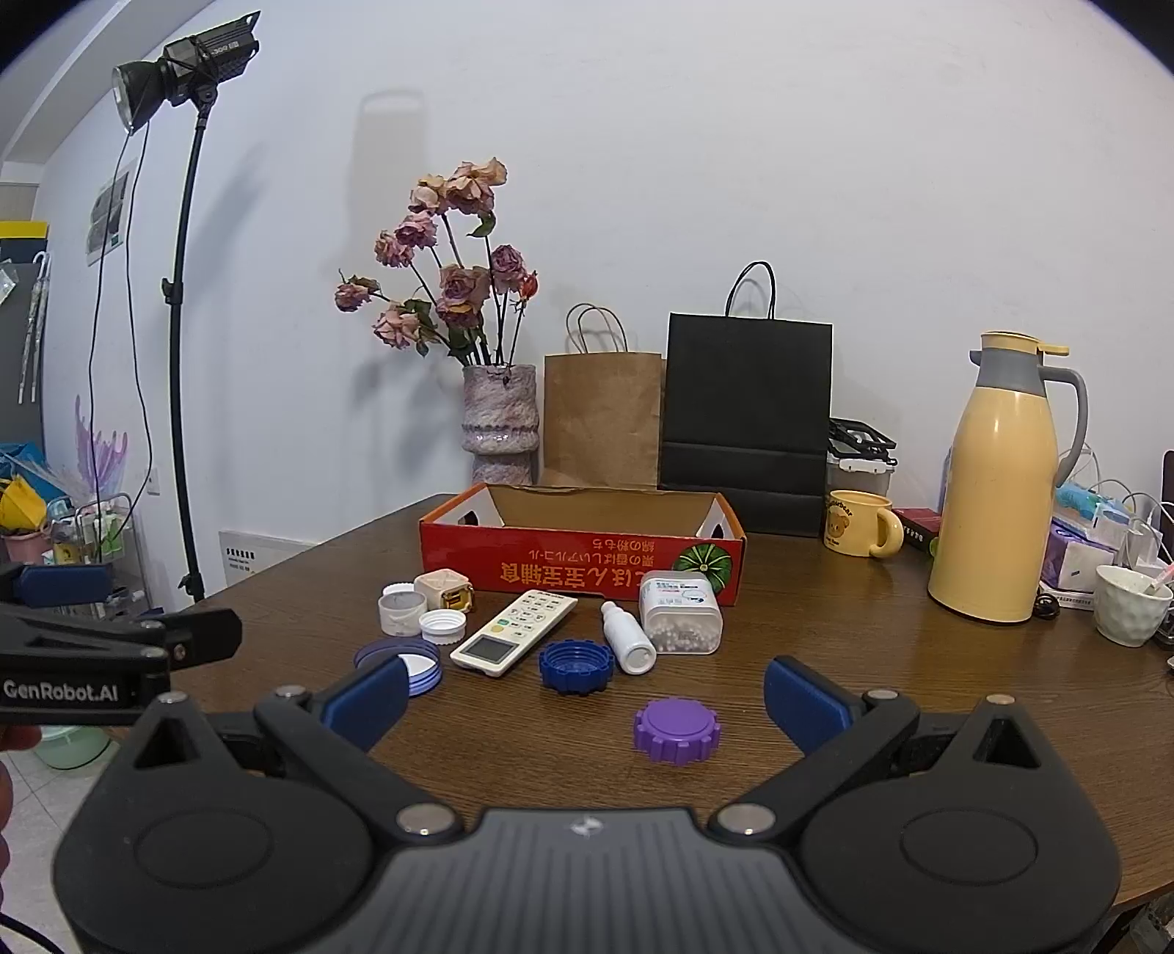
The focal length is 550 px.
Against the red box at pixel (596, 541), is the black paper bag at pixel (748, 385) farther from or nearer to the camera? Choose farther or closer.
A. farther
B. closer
A.
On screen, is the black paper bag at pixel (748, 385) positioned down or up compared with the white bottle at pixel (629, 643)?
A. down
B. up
B.
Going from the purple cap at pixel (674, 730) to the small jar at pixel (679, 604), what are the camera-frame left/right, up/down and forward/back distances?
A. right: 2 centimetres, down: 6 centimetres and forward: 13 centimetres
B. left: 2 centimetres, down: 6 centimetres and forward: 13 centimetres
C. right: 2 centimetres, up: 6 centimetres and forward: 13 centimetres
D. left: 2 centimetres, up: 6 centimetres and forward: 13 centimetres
C.
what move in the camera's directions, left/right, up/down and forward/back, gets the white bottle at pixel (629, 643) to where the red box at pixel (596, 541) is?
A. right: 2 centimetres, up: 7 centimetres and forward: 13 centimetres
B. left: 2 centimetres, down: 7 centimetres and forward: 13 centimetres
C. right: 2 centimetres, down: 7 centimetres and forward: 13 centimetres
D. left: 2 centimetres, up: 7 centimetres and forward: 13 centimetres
D.
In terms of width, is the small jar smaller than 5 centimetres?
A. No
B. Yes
A.
